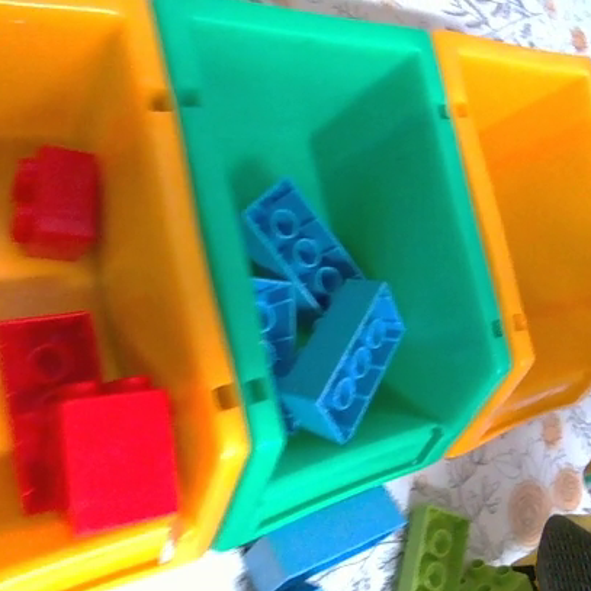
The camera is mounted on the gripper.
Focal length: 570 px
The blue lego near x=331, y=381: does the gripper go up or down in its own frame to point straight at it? Go down.
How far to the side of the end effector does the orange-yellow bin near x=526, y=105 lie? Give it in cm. Best guess: 14.8 centimeters to the right.
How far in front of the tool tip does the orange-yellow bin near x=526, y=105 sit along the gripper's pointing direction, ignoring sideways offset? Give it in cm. It's 26.3 centimeters.
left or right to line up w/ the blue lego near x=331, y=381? Right, as far as I can tell.
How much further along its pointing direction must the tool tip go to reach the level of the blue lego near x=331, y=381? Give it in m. 0.121 meters in the pointing direction.
